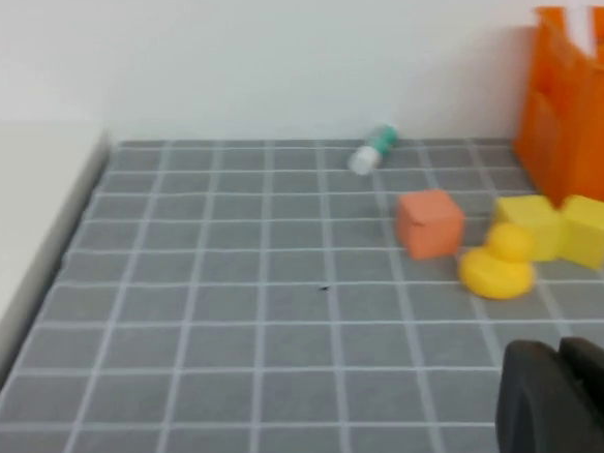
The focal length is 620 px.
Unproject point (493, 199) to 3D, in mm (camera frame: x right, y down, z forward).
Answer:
(165, -24, 540)

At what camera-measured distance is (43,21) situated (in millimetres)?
562

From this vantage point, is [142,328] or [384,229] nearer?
[142,328]

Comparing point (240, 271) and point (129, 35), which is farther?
point (129, 35)

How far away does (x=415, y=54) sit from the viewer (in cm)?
58.1

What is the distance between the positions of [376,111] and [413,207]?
177 mm

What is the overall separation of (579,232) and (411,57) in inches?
9.07

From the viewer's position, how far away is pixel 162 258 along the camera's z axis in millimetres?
478

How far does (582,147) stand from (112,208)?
0.377m

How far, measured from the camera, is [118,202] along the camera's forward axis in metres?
0.539

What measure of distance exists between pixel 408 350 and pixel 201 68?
336mm

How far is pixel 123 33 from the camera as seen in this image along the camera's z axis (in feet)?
1.864

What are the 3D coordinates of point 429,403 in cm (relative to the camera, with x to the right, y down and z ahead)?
(7.4, 10.3, 36.4)

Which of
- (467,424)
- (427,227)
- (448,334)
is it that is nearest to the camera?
(467,424)

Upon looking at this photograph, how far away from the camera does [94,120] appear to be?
0.617m

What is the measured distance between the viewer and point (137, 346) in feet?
1.323

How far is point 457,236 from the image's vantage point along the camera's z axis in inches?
18.93

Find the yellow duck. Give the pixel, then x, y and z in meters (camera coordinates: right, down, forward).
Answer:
[497, 265], at (0.135, 0.027, 0.430)
